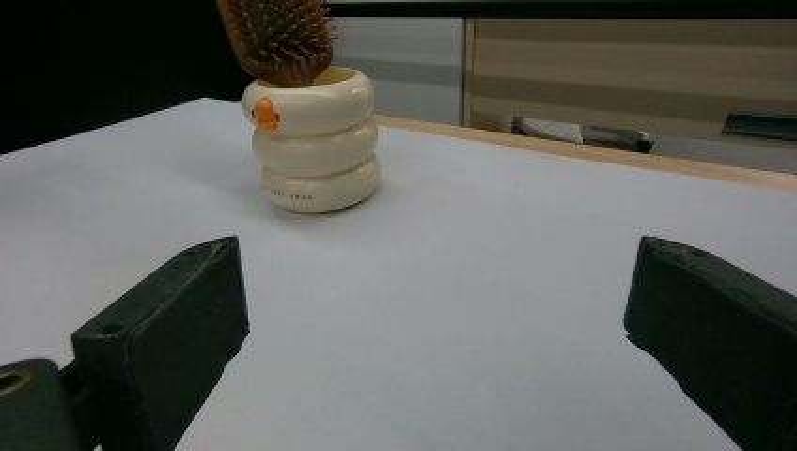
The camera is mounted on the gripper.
> If the two vertical halves of the frame changed places, would the brown wooden hairbrush be found to the right of the centre line?
Yes
> Is the brown wooden hairbrush farther from the right or left edge of the photo?
Right
